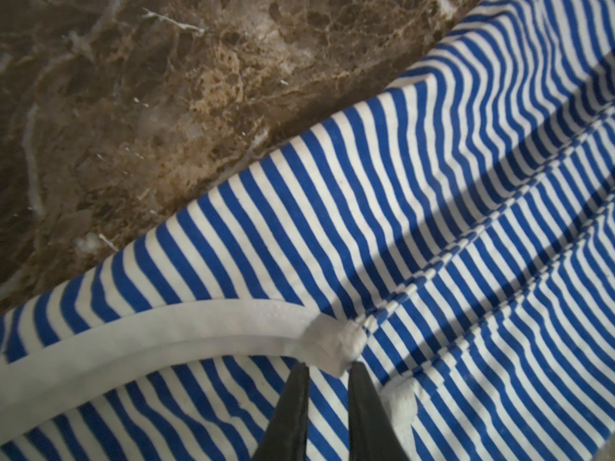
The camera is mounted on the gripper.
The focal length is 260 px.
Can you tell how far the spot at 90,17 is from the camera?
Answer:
0.115 meters
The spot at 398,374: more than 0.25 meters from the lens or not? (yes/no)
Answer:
No
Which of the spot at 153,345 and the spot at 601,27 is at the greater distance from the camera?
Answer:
The spot at 601,27
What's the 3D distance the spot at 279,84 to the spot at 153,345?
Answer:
0.114 meters
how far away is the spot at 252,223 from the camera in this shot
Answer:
0.107 meters
